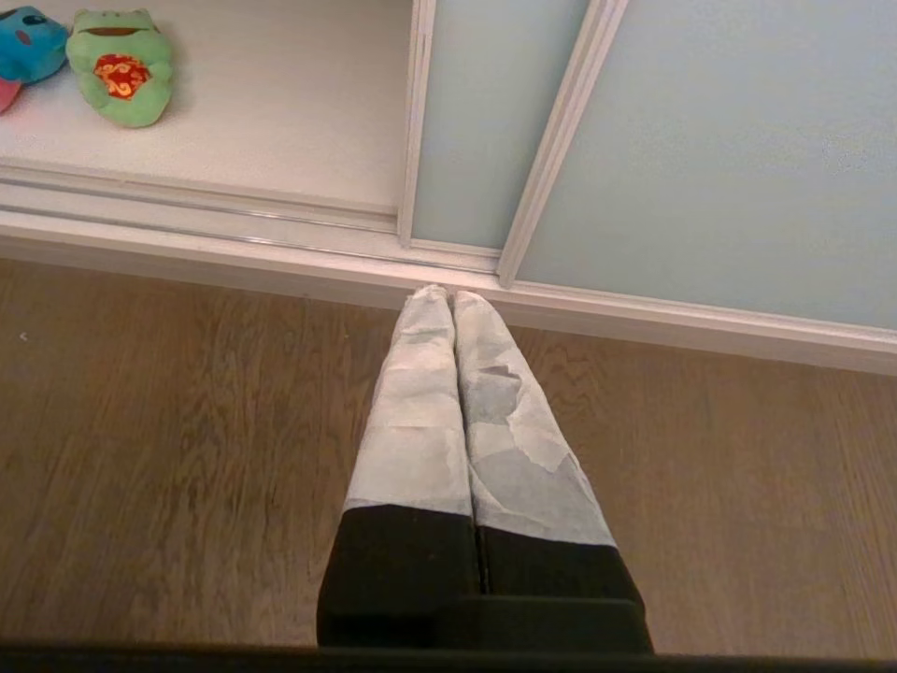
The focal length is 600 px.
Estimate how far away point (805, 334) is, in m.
0.767
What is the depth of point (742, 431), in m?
0.799
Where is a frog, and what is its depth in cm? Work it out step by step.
Location: (121, 50)
Edge pixels: (72, 69), (172, 67)
Apparent span = sqrt((172 - 72)^2 + (69 - 67)^2) = 100 px
Physical span: about 13.2 cm
Depth = focal length * physical span / apparent span = 600 * 13.2 / 100 = 79.2 cm
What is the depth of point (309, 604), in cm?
67.5
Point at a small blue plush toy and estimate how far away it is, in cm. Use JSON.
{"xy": [12, 52], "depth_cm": 79.3}
